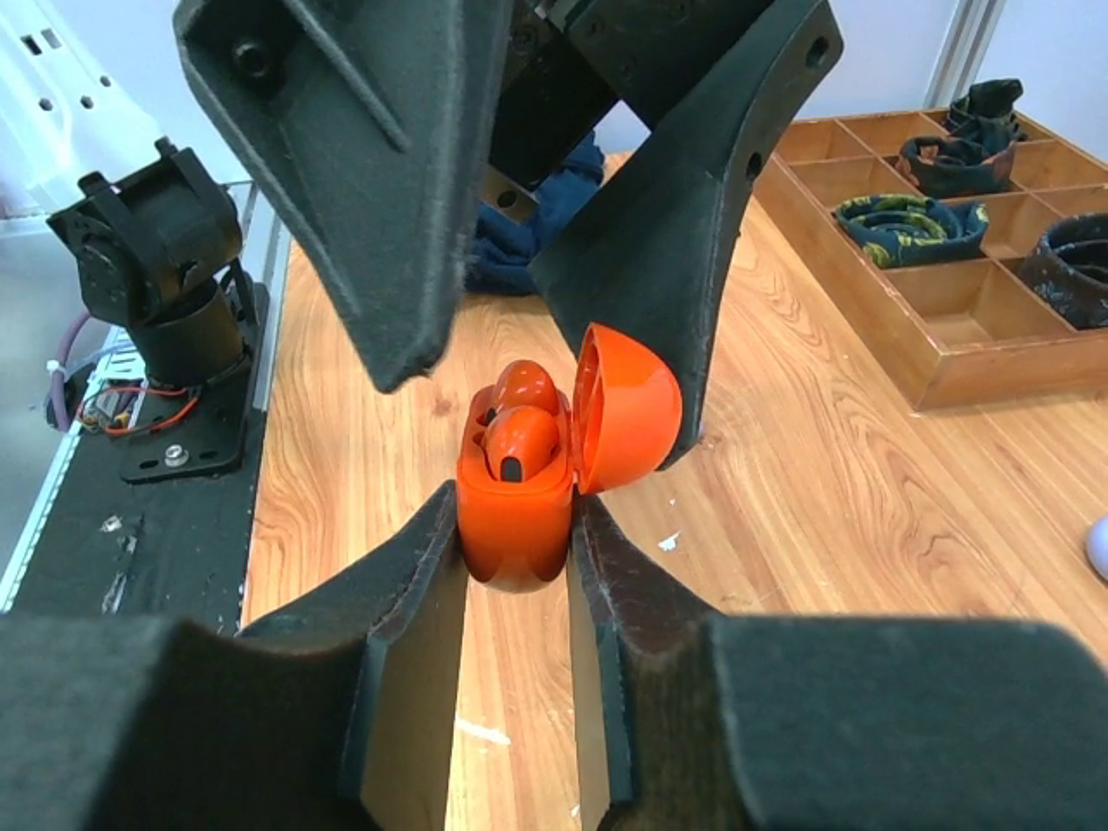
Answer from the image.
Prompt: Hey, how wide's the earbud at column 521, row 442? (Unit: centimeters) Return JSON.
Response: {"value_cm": 1.3}

